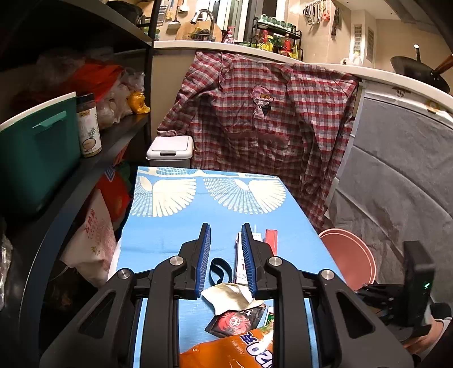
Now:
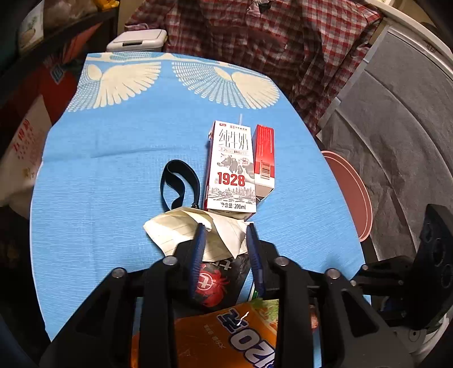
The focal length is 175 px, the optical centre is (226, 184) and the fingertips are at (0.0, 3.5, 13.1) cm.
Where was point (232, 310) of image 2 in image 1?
[249, 332]
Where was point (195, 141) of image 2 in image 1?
[227, 244]
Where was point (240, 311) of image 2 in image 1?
[253, 333]
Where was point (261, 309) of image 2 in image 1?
[266, 331]
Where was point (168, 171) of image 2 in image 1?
[213, 264]
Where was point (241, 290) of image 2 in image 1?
[257, 326]
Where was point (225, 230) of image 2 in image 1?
[246, 292]
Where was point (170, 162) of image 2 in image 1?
[214, 259]
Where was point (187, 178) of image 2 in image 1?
[224, 268]
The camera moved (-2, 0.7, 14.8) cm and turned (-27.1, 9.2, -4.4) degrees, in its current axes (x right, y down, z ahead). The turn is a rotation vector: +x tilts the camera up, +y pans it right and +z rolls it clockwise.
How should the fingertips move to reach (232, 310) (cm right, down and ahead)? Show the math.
In image 1: (249, 332)
Lens distortion: too large to triangulate
Depth by eye ≈ 11.7 cm
Right of the camera ≈ 0.5 cm
Down from the camera ≈ 10.4 cm
From the fingertips = (right, down, depth) - fingertips = (0.5, 10.4, 11.7) - (0.0, 3.5, 13.1) = (0.5, 6.9, -1.4) cm
Would the fingertips close on that exact spot? no
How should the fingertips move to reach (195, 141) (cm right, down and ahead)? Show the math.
In image 1: (227, 244)
Lens distortion: too large to triangulate
Depth by eye ≈ 23.1 cm
Right of the camera ≈ -4.3 cm
Down from the camera ≈ -5.9 cm
From the fingertips = (right, down, depth) - fingertips = (-4.3, -5.9, 23.1) - (0.0, 3.5, 13.1) = (-4.3, -9.4, 10.0) cm
Would the fingertips close on that exact spot? no
